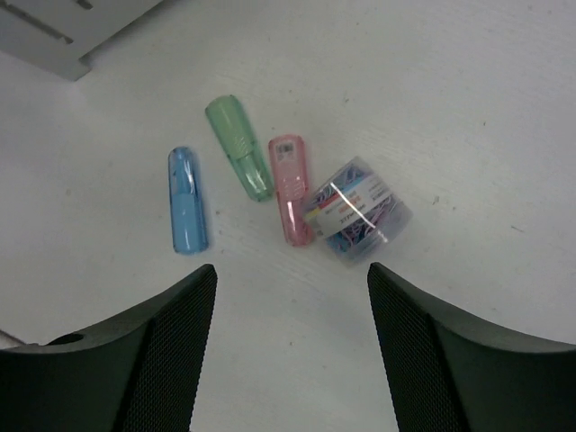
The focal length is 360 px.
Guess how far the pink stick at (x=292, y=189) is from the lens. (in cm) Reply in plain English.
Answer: The estimated depth of the pink stick at (x=292, y=189) from the camera is 26.5 cm.
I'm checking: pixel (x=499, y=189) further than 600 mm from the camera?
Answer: no
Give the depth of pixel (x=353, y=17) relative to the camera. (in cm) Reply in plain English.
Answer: In camera coordinates, pixel (x=353, y=17) has a depth of 26.2 cm.
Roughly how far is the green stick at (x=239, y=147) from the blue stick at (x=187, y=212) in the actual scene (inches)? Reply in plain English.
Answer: The 3D distance between the green stick at (x=239, y=147) and the blue stick at (x=187, y=212) comes to 2.6 in.
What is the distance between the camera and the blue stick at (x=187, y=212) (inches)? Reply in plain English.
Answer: In this image, the depth of the blue stick at (x=187, y=212) is roughly 10.9 in.
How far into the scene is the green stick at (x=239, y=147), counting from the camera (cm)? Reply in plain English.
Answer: The camera is separated from the green stick at (x=239, y=147) by 26.8 cm.
